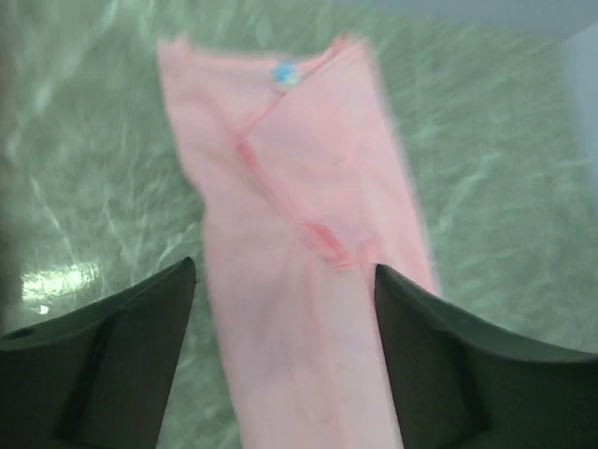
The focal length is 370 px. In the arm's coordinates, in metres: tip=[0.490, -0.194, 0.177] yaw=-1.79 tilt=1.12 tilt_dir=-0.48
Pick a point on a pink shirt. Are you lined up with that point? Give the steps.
Pink shirt: pixel (297, 170)
Spot straight below the gripper: (192, 279)
Gap right in the image ≈ 0.094 m
Gap up in the image ≈ 0.107 m
Image right, in the arm's axes = (cos(yaw), sin(yaw)) = (cos(-1.79), sin(-1.79)) = (-0.217, -0.976)
Image up, in the arm's axes = (-sin(yaw), cos(yaw)) = (0.976, -0.217)
Move = gap right × image right + gap up × image up = 0.094 × (-0.217, -0.976) + 0.107 × (0.976, -0.217) = (0.084, -0.115) m
Target = tip + move = (0.490, -0.194) + (0.084, -0.115) = (0.574, -0.309) m
Distance to move = √(0.084² + (-0.115)²) = 0.142 m
Lined up (within 0.02 m)? 0.142 ≥ 0.02, so no
